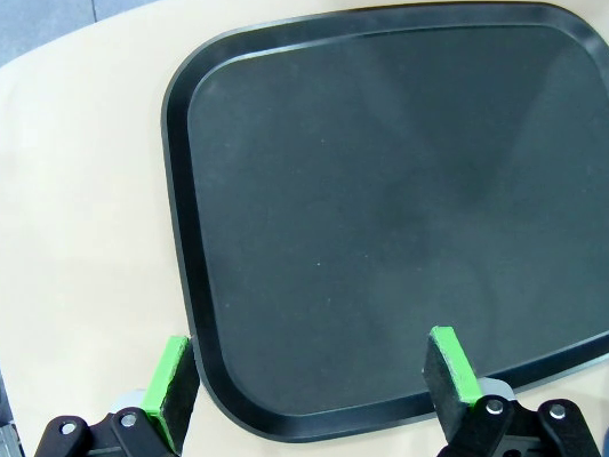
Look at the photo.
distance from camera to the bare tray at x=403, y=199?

About 25.1 cm

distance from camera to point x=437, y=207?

About 24.9 cm

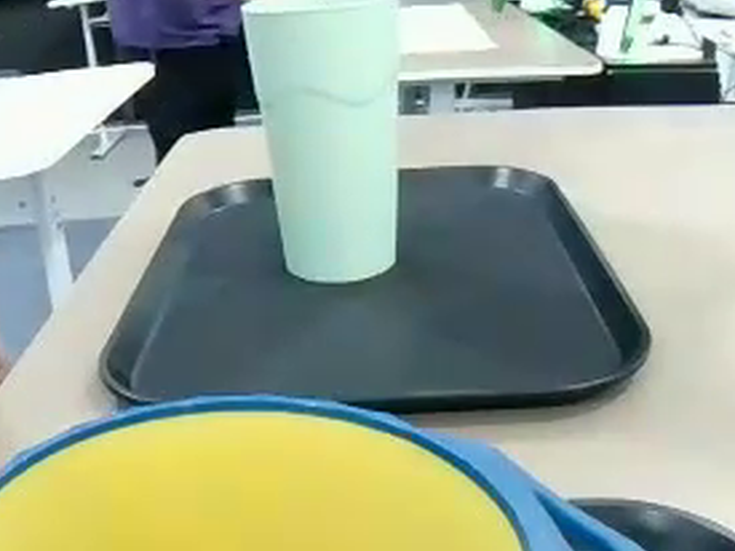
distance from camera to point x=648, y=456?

About 37.7 cm

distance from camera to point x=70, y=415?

About 42.1 cm

